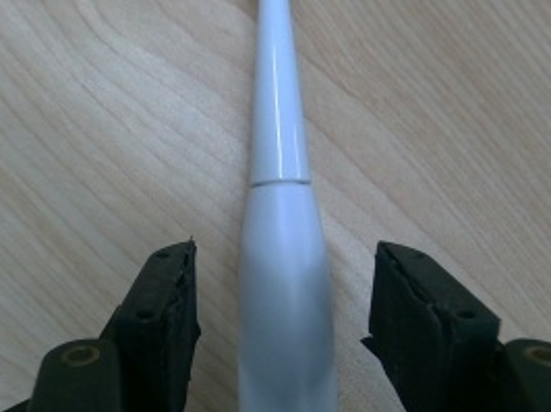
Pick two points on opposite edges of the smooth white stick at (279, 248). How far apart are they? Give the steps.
True span ≈ 2.1 cm
Edges: (241, 249), (324, 247)
Span in the image = √((324 - 241)² + (249 - 247)²) = 83 px
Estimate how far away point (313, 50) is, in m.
0.127
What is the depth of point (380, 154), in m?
0.128
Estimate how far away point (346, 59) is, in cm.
12.8
